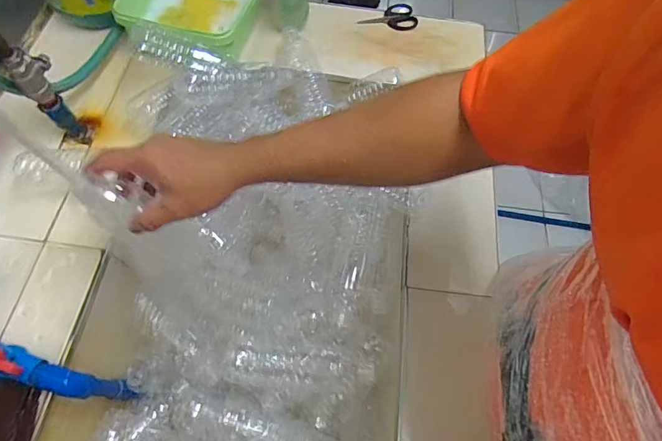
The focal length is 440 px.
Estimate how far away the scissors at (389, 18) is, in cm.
80.2
